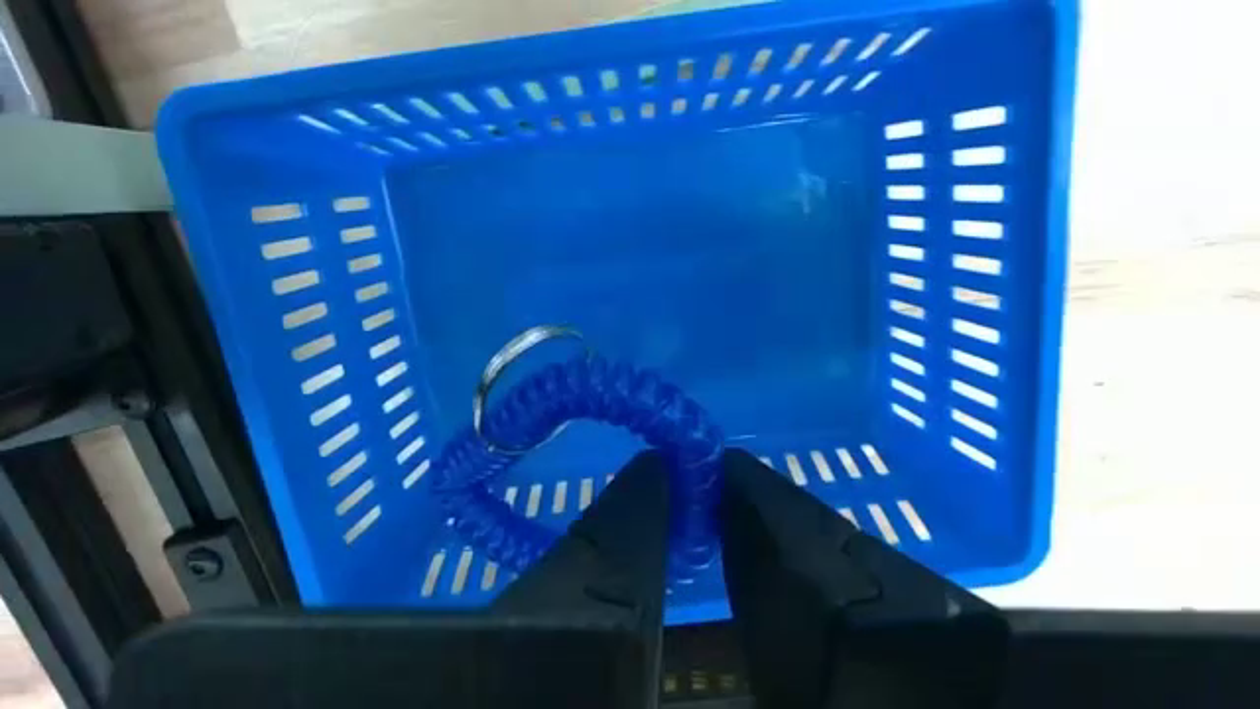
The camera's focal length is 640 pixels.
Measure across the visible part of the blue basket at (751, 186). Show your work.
True size ≈ 15.0 cm
Opposite edges: (215, 322), (1061, 286)
Size in the image = √((1061 − 215)² + (322 − 286)²) = 847 px
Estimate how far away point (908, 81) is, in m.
0.134
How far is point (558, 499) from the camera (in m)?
0.178
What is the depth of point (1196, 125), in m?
0.157
